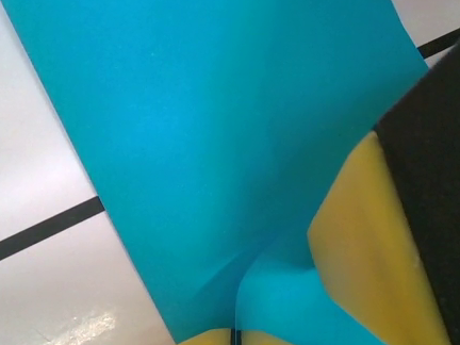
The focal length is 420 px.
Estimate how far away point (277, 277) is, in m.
0.100
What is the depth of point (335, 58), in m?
0.113
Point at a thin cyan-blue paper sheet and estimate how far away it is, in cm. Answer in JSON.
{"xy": [216, 75], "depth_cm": 10.6}
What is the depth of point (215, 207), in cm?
10.1
